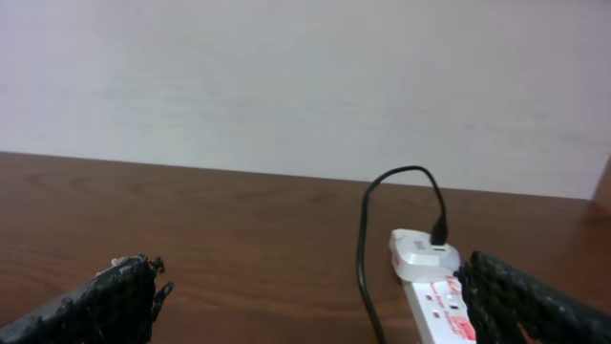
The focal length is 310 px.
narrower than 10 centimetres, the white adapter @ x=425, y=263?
yes
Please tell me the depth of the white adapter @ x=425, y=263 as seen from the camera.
34 centimetres
